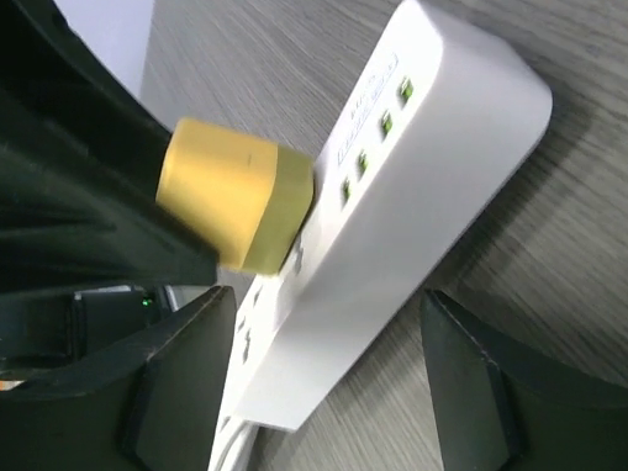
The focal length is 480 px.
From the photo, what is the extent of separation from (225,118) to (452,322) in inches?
10.20

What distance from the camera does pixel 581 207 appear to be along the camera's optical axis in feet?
0.383

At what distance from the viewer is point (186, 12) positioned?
419mm

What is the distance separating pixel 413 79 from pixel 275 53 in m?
0.176

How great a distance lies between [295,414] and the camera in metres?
0.184

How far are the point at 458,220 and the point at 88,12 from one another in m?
0.567

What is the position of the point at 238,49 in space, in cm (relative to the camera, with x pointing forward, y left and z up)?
(31.4, 4.8, 11.9)

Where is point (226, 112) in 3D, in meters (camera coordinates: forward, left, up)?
(0.331, 0.059, 0.083)

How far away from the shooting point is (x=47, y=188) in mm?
134

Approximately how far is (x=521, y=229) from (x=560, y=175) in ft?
0.059

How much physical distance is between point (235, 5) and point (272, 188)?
0.229 m

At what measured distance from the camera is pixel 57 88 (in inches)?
5.94

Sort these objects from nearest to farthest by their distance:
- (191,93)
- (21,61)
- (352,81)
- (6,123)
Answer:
(6,123), (21,61), (352,81), (191,93)

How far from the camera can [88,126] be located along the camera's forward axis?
0.158 m

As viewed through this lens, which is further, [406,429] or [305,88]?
[305,88]

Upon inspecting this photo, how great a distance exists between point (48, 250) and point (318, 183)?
8.6 centimetres

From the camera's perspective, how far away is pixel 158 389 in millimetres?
84

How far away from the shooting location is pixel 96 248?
150 mm

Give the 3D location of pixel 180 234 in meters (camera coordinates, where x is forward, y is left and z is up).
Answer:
(0.149, 0.040, 0.000)

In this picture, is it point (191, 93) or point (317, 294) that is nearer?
point (317, 294)

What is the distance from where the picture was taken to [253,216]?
14.9 cm

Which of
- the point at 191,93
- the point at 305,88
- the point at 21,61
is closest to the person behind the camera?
the point at 21,61

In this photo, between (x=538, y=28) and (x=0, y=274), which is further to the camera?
(x=0, y=274)
